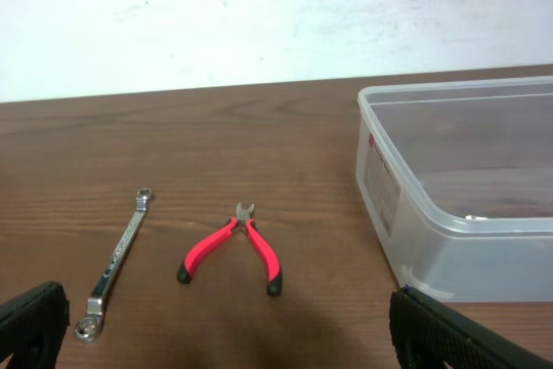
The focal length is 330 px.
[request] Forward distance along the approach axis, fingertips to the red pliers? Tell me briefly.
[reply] Roughly 0.172 meters ahead of the tips.
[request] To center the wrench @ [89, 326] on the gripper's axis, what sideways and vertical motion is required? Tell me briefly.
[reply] 0.107 meters left and 0.137 meters down in the tool frame.
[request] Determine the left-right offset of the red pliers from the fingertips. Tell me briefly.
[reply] Maybe 0.021 meters left.
